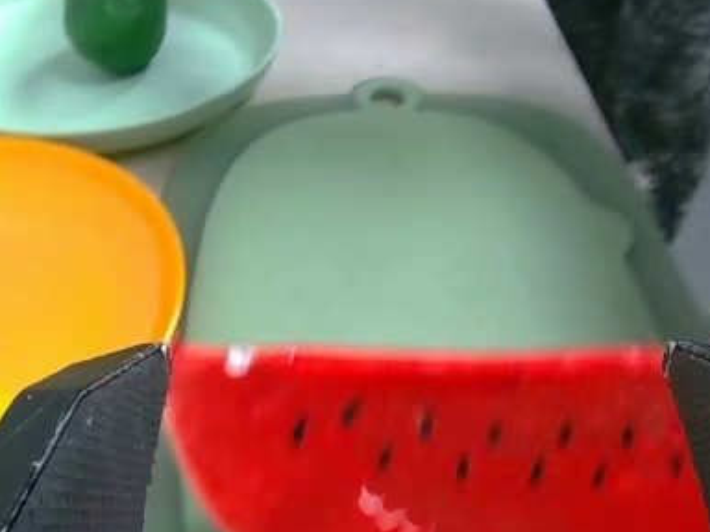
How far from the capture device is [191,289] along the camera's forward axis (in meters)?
0.278

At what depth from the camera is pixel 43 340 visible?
0.845ft

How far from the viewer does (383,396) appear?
0.162 meters

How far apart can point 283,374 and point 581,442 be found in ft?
0.232

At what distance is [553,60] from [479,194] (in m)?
0.144

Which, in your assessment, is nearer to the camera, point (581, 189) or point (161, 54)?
point (581, 189)

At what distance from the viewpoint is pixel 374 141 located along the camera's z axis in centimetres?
35.4

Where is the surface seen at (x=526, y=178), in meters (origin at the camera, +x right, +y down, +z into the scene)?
(0.079, -0.040, 0.338)

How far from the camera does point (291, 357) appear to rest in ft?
0.532

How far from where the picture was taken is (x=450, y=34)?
441 millimetres

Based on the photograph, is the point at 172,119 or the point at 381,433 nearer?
the point at 381,433

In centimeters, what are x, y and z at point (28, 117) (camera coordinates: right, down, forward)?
(-15.7, -7.1, 35.2)

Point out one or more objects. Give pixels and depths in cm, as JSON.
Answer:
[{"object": "wedge", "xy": [437, 477], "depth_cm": 17.1}]

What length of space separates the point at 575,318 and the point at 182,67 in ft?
0.812

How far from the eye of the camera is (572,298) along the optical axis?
28.3 cm

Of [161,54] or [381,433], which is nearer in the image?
[381,433]

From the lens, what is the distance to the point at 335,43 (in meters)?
0.427

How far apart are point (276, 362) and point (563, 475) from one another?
0.074 m
